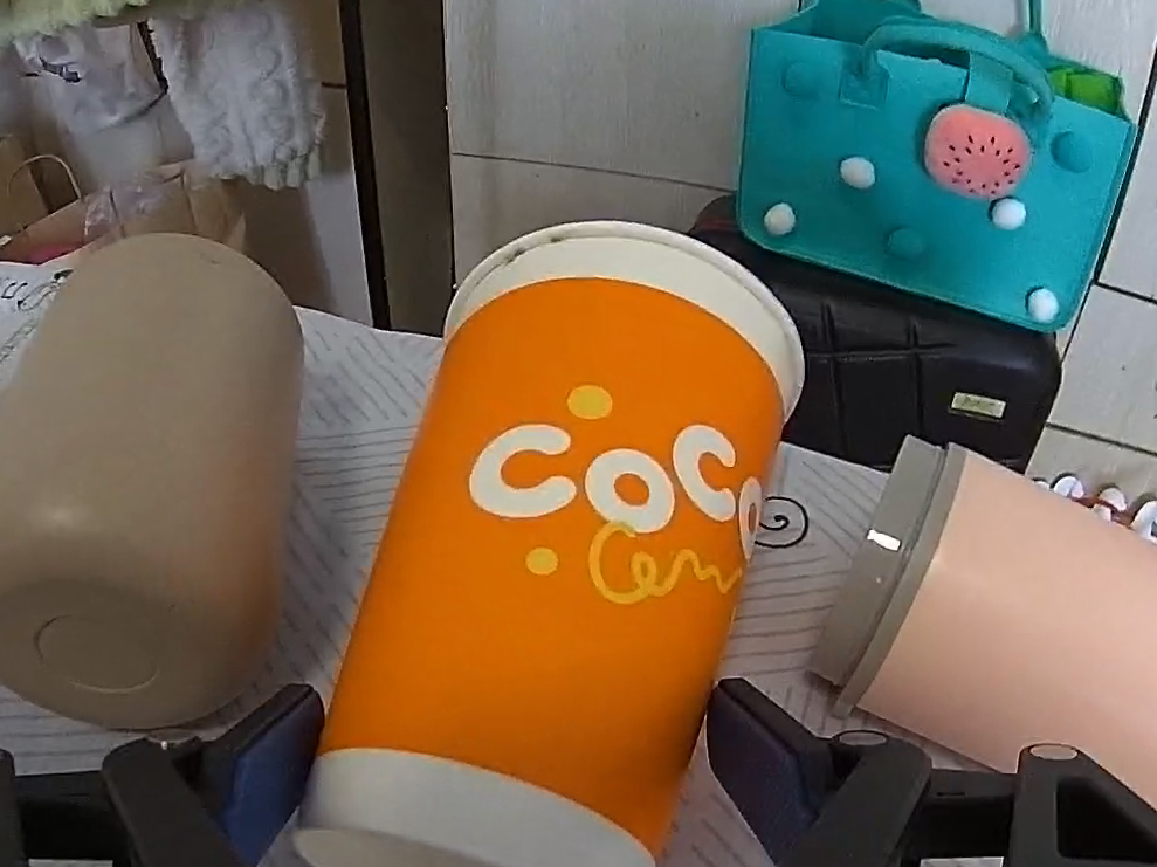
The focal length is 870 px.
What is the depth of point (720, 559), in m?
0.15
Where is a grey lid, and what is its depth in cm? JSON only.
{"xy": [895, 570], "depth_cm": 15.6}
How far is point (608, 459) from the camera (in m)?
0.15
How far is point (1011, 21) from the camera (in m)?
0.59
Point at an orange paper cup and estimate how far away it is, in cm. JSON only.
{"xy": [596, 543], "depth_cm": 13.8}
